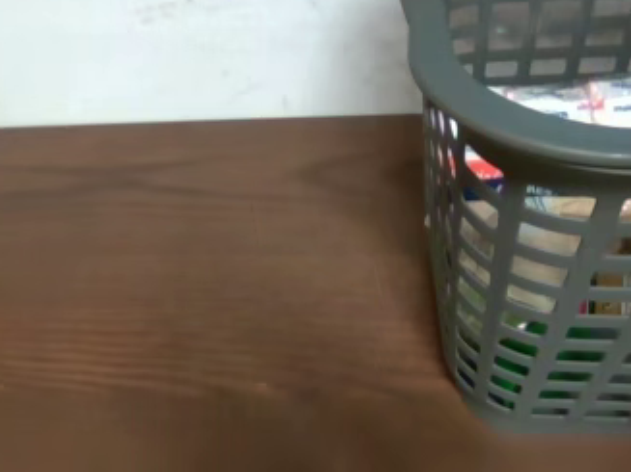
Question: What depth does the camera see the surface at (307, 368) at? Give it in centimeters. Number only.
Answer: 47.6

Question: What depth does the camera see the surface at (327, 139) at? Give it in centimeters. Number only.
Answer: 67.6

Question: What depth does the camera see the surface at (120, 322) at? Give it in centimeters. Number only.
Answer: 51.0

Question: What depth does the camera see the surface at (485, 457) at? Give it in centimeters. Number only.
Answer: 42.5

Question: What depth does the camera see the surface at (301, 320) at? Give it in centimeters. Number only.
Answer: 50.8

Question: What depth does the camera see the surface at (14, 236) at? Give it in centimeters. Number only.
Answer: 58.7

